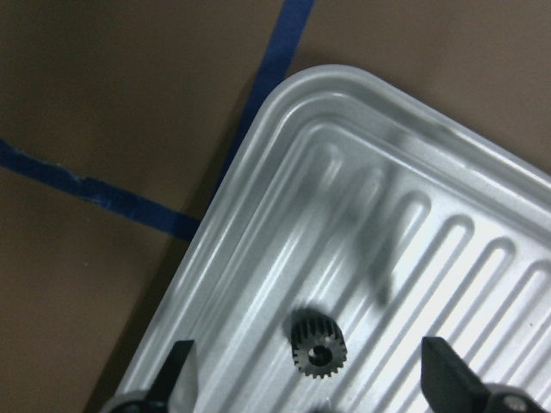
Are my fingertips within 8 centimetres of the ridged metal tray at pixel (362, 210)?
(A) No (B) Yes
B

